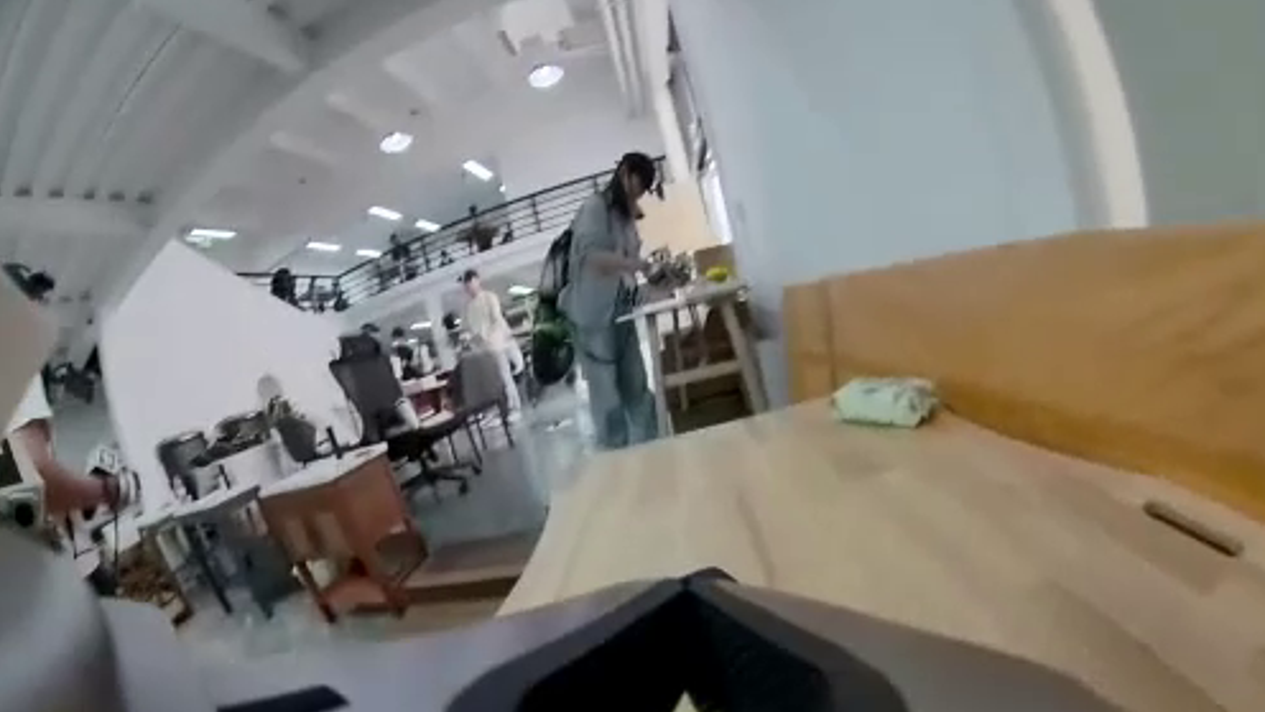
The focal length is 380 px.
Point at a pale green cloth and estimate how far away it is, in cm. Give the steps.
Position in the image: (883, 399)
Opposite edges: (832, 403), (937, 403)
Span in pixels = 937 - 832 = 105 px
Real span ≈ 17.9 cm
Depth = focal length · real span / span in pixels = 380 · 17.9 / 105 = 64.8 cm
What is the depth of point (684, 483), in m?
0.611
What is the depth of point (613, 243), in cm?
165.0
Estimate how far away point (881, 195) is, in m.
0.769
